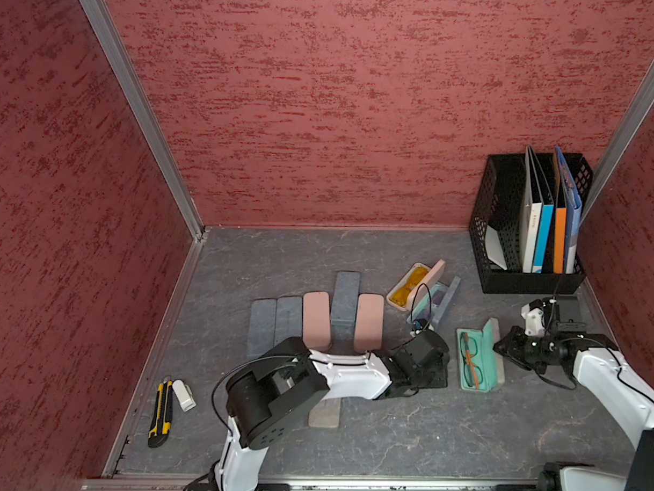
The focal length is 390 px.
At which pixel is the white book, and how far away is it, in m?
(530, 218), 0.901 m
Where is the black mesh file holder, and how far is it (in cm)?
(495, 229), 121.8 cm
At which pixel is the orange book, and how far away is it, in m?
(559, 217), 0.887 m
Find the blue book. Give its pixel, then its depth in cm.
(573, 214), 86.7 cm
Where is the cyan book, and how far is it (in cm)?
(543, 248), 96.8 cm
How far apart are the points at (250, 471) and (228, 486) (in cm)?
4.1
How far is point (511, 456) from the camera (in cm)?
82.0
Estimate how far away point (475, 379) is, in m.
0.908
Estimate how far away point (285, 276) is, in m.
1.115
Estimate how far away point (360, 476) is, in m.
0.795
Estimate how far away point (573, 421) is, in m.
0.866
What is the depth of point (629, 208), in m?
0.999
